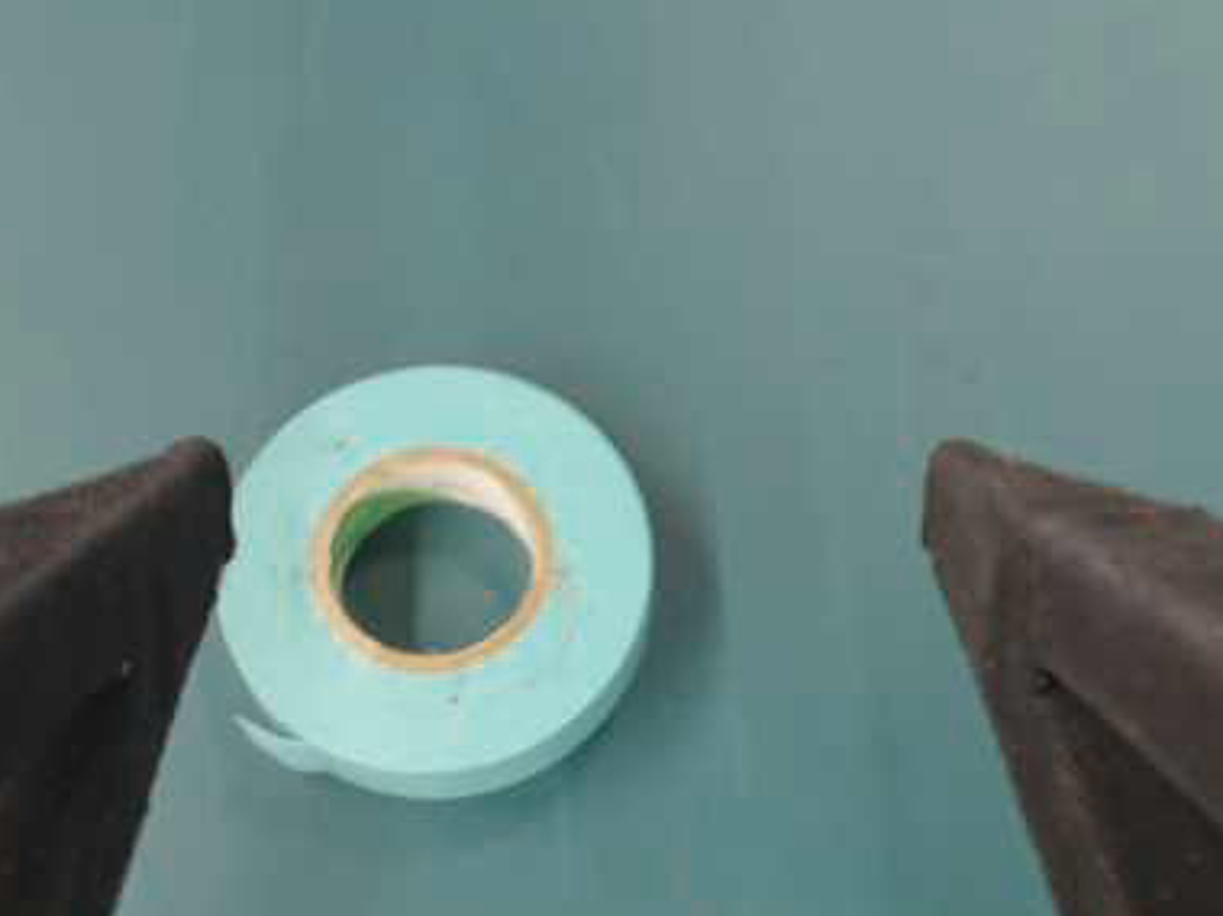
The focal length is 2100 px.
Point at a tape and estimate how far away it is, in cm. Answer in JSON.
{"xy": [411, 724], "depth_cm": 24.6}
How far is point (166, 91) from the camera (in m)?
0.30
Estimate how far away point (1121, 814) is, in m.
0.13
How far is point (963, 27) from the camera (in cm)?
30.1
